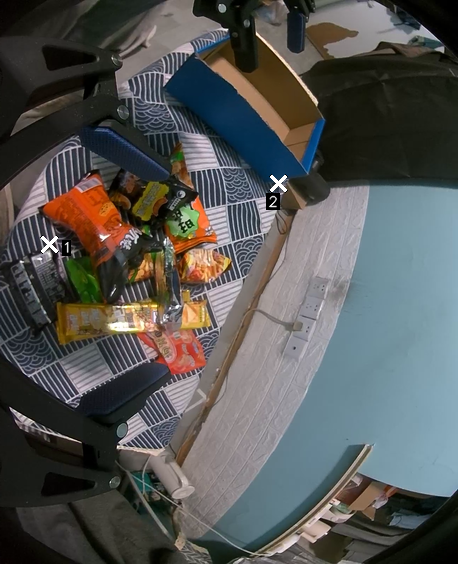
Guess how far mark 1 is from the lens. 205mm
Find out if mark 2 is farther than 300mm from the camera yes
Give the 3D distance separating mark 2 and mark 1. 465mm
